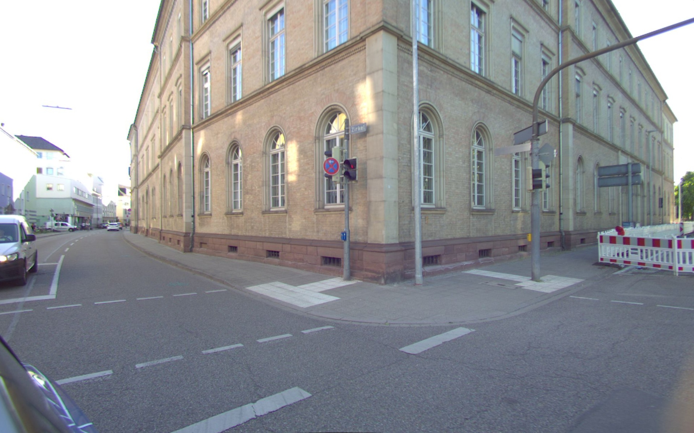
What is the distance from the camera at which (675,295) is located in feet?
25.0

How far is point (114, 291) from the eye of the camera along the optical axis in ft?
27.3

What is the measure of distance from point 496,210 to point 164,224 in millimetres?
20559

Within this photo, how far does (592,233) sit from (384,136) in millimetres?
16437

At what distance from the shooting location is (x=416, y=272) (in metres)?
9.06

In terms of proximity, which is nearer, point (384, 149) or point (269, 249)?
point (384, 149)

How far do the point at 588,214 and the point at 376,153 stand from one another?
15.6 m

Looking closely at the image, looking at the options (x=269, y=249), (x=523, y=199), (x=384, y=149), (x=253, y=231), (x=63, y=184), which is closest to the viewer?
(x=384, y=149)

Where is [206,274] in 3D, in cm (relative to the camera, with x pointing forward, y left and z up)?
(1088, 407, -173)

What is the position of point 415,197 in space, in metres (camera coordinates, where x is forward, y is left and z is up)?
(9.28, -1.90, 0.44)

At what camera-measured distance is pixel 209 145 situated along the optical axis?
636 inches

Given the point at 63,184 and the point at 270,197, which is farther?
the point at 63,184

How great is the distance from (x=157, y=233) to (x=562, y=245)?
91.5ft

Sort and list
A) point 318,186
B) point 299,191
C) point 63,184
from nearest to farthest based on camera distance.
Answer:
point 318,186, point 299,191, point 63,184

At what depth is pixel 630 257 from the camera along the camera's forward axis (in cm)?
1365

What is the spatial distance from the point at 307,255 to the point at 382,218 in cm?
317

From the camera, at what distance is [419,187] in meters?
9.90

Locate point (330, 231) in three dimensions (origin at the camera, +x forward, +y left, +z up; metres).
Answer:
(9.96, 0.32, -0.44)

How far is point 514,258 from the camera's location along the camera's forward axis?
42.5 ft

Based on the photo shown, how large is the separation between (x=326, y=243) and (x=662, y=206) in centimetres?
4126

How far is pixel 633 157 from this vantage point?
25813mm

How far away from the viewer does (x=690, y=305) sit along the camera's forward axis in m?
6.64

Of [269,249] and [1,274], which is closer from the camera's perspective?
[1,274]
